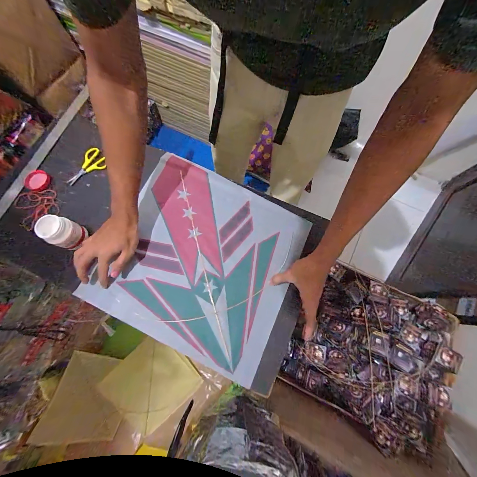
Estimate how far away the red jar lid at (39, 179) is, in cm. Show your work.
Edges: (24, 180), (50, 180)
Physical span ≈ 6.5 cm
Span in the image = 50 - 24 = 26 px
Focal length ≈ 220 px
Distance from the camera = focal length * physical span / span in the image = 220 * 6.5 / 26 = 55.0 cm
